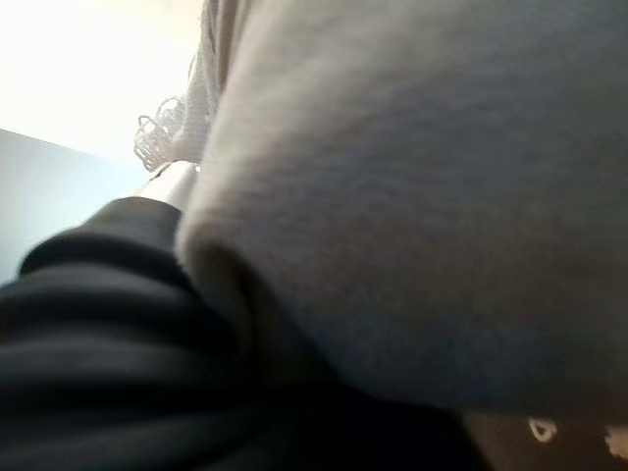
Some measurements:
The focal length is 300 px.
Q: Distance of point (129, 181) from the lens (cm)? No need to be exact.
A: Around 74 cm.
